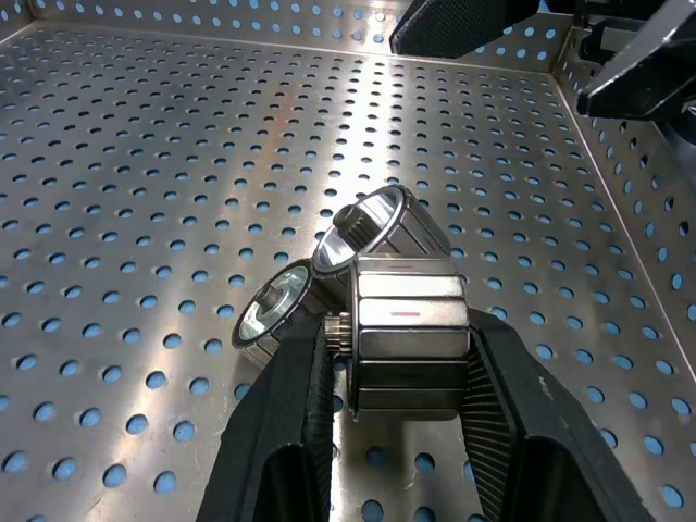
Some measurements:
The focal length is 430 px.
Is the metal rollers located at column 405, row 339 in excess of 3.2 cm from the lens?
Yes.
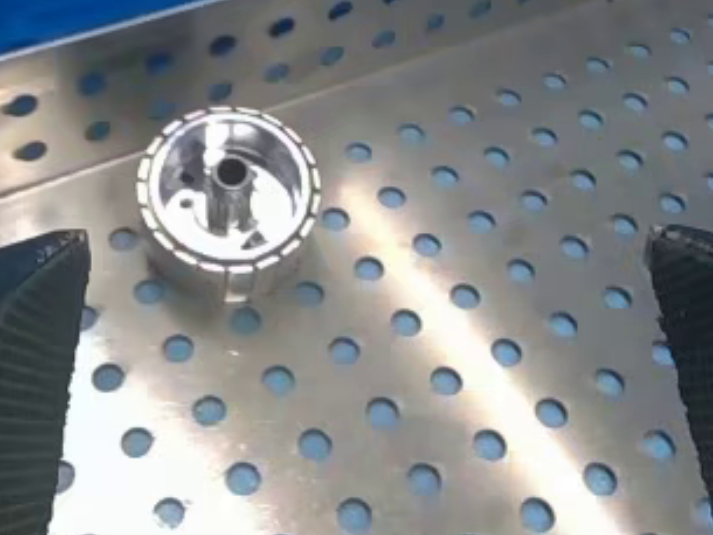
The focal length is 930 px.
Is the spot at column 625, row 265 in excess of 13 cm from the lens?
Yes.
